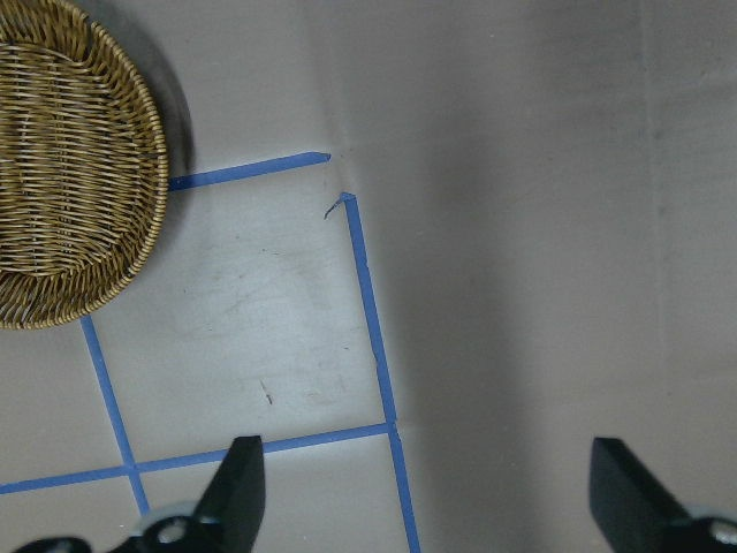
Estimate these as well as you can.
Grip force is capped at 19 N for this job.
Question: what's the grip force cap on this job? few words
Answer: 19 N

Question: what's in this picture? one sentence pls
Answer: A brown basket at the upper left of a pale surface marked with blue tape lines, with two dark gripper fingers at the bottom edge.

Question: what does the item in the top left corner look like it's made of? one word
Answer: Wicker

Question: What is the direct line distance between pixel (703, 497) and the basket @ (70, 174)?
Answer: My estimate is 0.609 m.

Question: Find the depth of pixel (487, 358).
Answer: 0.458 m from the camera.

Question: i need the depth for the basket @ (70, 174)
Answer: I'd estimate 0.420 m.

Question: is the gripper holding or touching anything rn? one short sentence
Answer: No, the gripper is open and looks empty.

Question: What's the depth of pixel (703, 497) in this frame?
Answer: 0.488 m from the camera.

